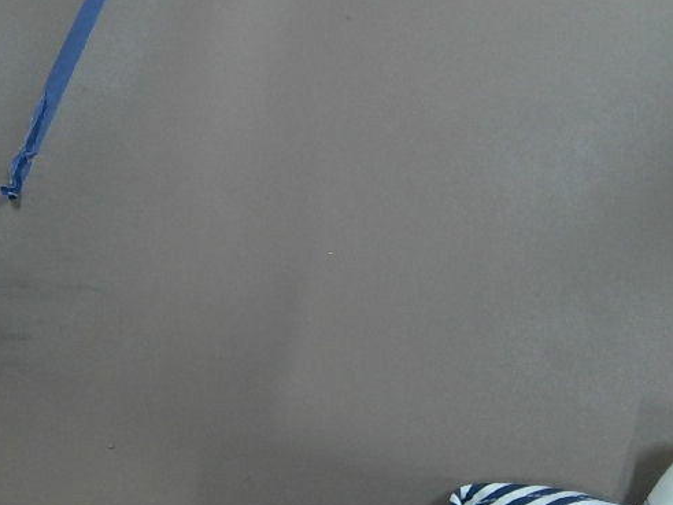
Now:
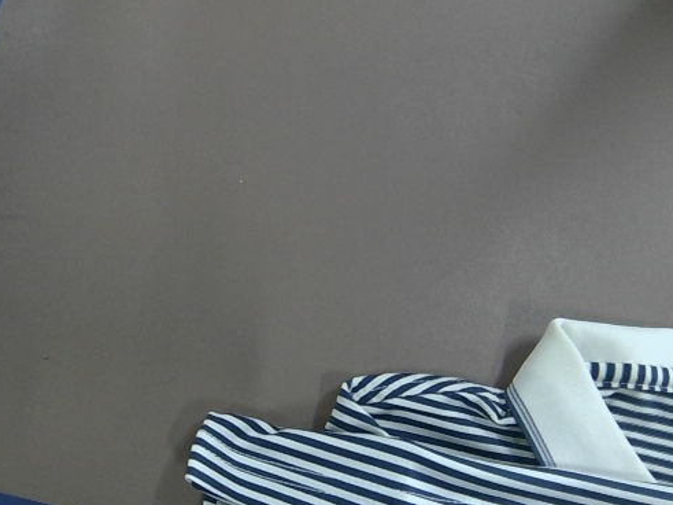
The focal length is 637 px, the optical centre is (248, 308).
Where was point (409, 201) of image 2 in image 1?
[521, 279]
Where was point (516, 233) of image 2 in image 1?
[647, 321]
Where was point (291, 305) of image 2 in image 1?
[386, 396]
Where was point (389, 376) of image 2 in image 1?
[500, 487]
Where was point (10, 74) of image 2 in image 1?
[86, 133]
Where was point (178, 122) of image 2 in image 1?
[263, 187]
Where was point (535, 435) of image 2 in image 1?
out of view
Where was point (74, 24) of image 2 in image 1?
[155, 79]
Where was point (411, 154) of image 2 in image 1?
[524, 226]
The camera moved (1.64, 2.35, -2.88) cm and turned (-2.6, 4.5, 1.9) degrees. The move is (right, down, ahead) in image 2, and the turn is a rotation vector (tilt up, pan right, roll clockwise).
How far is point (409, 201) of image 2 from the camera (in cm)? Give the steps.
Match in image 1: (521, 279)
Lens distortion: small
Corrected for the turn = (521, 279) rotated by (2.6, -4.5, -1.9) degrees = (463, 243)
Parallax in x = 463 - 409 = 54 px
Pixels from centre = 463 - 248 = 215 px
Depth = (focal length · move right - pixels from centre · move ahead) / parallax = (637 · 1.64 - 215 · (-2.88)) / 54 = (1044.68 - (-619.2)) / 54 = 1663.88 / 54 = 30.8 cm
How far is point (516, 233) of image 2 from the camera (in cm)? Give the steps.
Match in image 1: (647, 321)
Lens distortion: small
Corrected for the turn = (647, 321) rotated by (2.6, -4.5, -1.9) degrees = (580, 280)
Parallax in x = 580 - 516 = 64 px
Pixels from centre = 580 - 248 = 332 px
Depth = (focal length · move right - pixels from centre · move ahead) / parallax = (637 · 1.64 - 332 · (-2.88)) / 64 = (1044.68 - (-956.16)) / 64 = 2000.84 / 64 = 31.3 cm
